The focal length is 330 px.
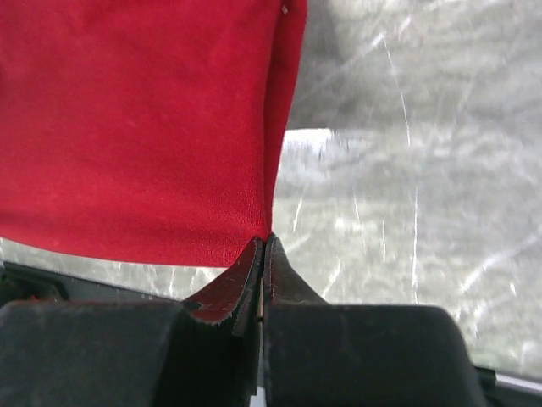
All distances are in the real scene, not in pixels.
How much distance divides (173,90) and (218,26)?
2.25 inches

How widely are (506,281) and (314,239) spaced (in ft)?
0.473

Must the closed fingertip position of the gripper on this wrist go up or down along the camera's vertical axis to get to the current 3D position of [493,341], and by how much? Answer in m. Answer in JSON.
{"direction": "down", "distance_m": 0.096}

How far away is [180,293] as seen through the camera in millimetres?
384

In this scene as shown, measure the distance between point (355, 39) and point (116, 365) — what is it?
21.2cm

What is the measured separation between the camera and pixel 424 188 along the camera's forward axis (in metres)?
0.228

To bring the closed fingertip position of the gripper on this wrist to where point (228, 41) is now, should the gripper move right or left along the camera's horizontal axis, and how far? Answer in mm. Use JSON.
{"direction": "left", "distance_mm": 27}

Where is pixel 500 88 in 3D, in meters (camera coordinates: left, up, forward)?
(-0.126, 0.064, 0.186)

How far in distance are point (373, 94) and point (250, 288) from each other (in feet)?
0.546

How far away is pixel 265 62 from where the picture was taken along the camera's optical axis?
208mm

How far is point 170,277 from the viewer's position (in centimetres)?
37.5

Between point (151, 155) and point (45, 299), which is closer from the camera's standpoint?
point (151, 155)

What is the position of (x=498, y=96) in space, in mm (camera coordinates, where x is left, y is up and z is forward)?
(-126, 60, 188)

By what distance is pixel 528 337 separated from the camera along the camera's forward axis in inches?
10.13

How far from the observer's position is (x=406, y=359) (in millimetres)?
30

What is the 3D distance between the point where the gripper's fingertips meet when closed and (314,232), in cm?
13.3

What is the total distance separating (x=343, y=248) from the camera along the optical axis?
27.5 cm

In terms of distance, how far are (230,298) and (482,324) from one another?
26.8 centimetres

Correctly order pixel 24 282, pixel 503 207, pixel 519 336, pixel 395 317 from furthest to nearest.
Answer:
pixel 24 282 > pixel 519 336 > pixel 503 207 > pixel 395 317

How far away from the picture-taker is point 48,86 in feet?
0.912

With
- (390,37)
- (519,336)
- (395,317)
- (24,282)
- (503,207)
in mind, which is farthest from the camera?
(24,282)

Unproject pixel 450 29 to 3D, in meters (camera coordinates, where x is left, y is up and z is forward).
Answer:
(-0.094, 0.095, 0.181)

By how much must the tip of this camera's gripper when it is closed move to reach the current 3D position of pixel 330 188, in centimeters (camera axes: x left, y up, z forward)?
(-4.5, 2.8, 10.3)

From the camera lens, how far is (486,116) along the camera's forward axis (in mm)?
195

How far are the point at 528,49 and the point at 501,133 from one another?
0.150ft

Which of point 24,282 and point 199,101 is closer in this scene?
point 199,101

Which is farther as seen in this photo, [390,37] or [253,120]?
[253,120]
